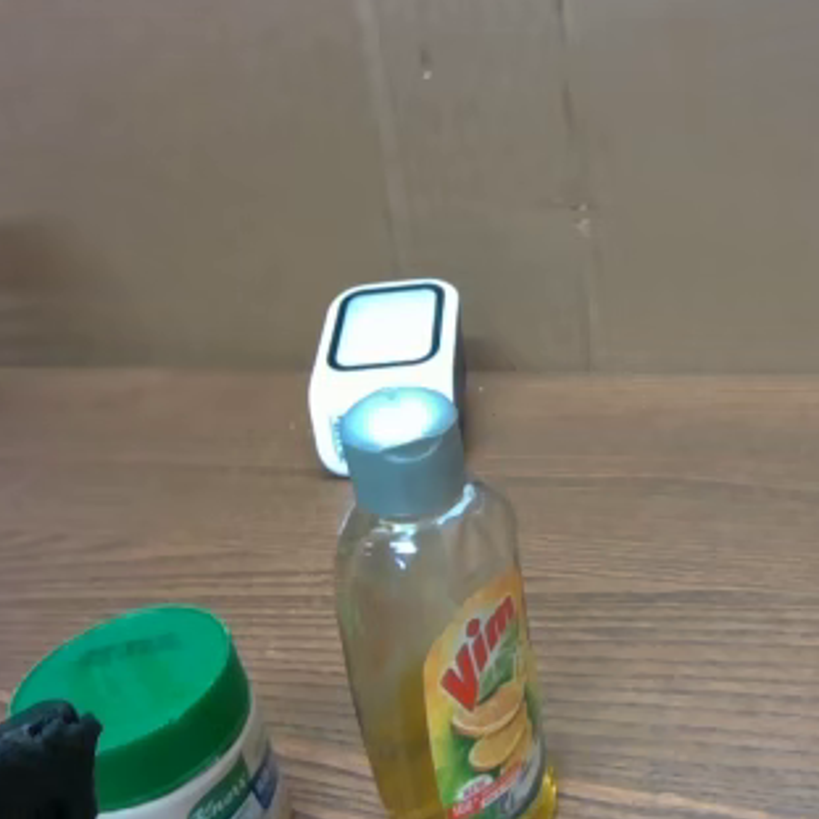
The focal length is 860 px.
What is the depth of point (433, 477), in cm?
21.9
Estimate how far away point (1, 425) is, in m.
0.683
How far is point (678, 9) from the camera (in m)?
0.520
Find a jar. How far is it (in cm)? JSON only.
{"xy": [193, 809], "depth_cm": 25.2}
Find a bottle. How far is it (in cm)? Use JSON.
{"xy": [438, 659], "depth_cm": 23.1}
